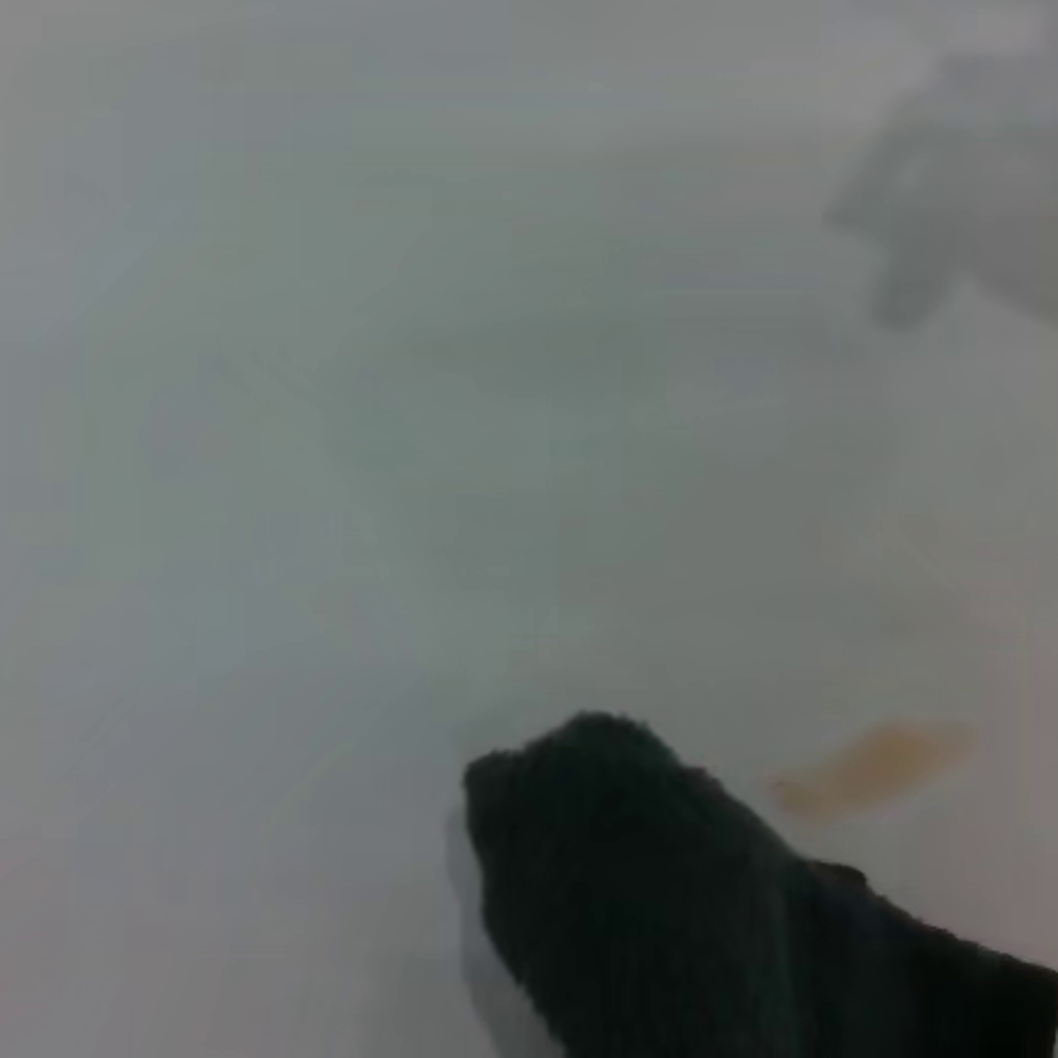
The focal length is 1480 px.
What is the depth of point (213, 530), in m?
0.29
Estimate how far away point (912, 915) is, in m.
0.22
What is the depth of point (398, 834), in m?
0.24
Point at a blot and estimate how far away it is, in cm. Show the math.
Position in the image: (893, 759)
Opposite edges: (791, 811), (958, 727)
Size in the image = sqrt((958 - 791)^2 + (811 - 727)^2) = 187 px
Real size: about 2.9 cm
Depth = focal length * real size / size in the image = 1480 * 2.9 / 187 = 23.0 cm
